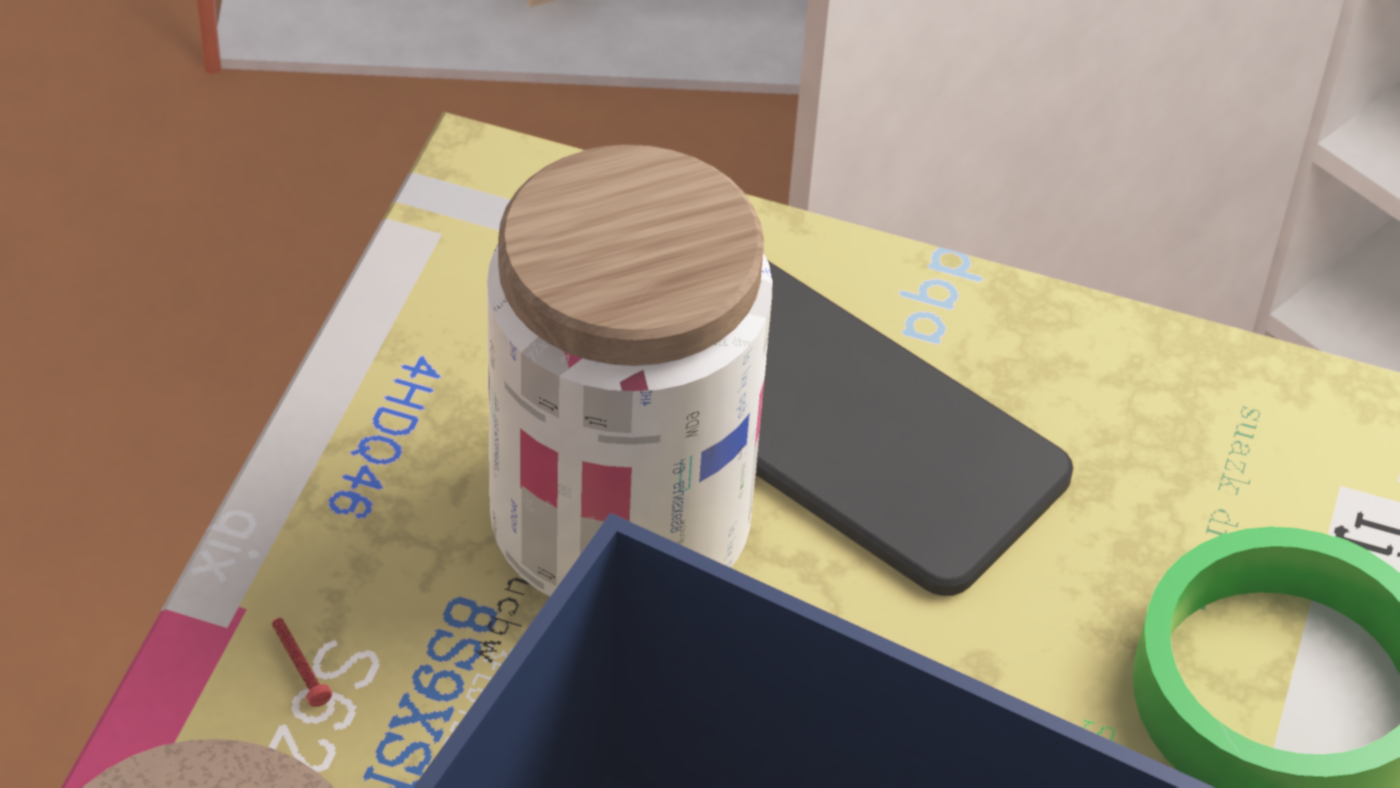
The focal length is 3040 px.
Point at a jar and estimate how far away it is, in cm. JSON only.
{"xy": [624, 357], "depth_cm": 83.9}
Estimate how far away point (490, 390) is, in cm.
89.4
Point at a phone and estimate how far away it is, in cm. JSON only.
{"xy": [895, 446], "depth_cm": 97.0}
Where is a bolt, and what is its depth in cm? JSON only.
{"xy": [302, 666], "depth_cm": 90.8}
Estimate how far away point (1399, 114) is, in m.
1.904
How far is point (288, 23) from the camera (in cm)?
238.2
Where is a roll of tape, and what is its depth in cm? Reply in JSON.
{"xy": [1263, 570], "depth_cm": 94.0}
